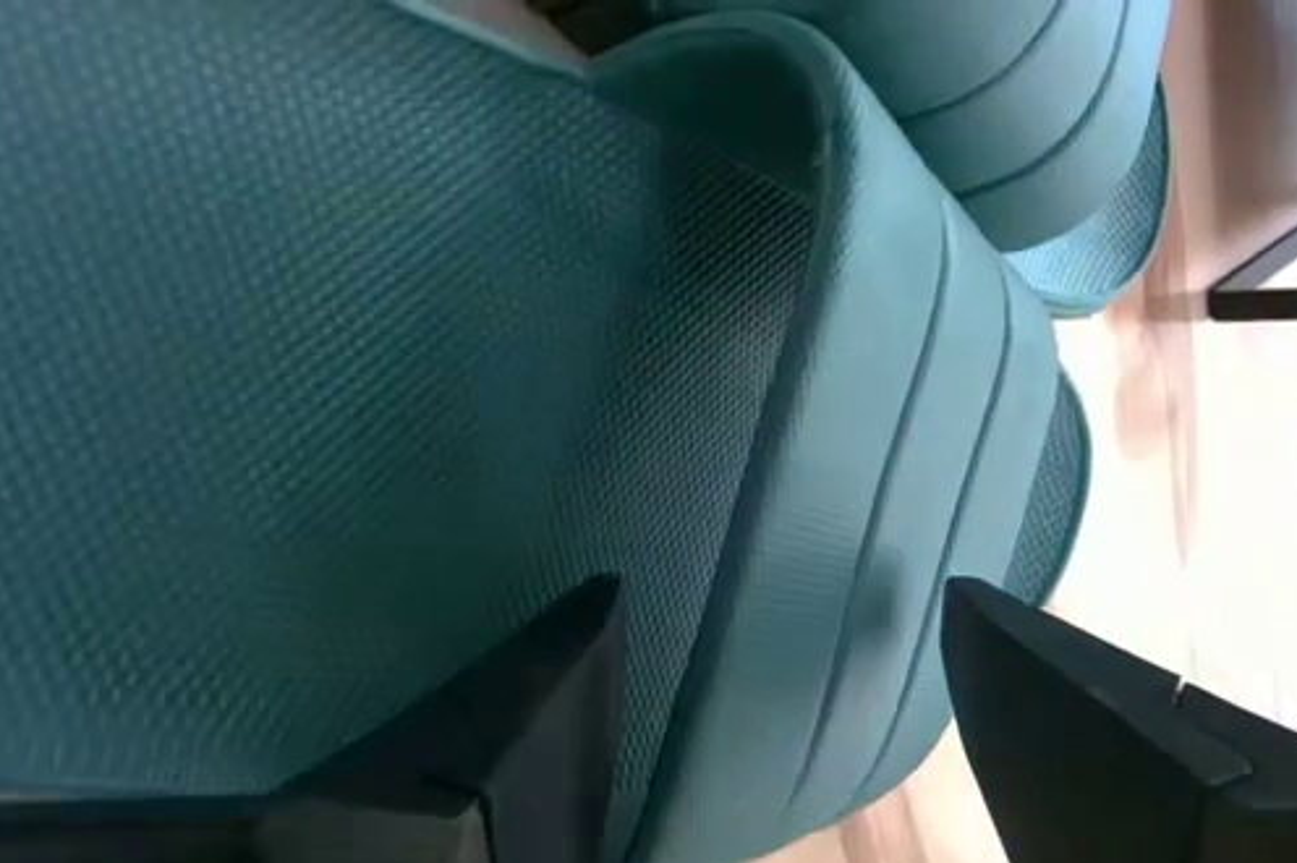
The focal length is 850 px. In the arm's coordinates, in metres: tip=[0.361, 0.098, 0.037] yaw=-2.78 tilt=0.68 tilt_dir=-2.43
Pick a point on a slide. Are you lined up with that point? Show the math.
Slide: pixel (874, 602)
Going straight down, the gripper lands at: (808, 605)
Offset right in the image: about 0.006 m
Offset up in the image: about 0.001 m
Image right, in the arm's axes = (cos(yaw), sin(yaw)) = (cos(-2.78), sin(-2.78)) = (-0.935, -0.354)
Image up, in the arm's axes = (-sin(yaw), cos(yaw)) = (0.354, -0.935)
Move = offset right * image right + offset up * image up = 0.006 * (-0.935, -0.354) + 0.001 * (0.354, -0.935) = (-0.005, -0.003) m
New position = tip + move = (0.361, 0.098) + (-0.005, -0.003) = (0.356, 0.095) m
Length of the move = sqrt((-0.005)^2 + (-0.003)^2) = 0.006 m
Lined up (within 0.02 m)? 0.006 < 0.02, so yes
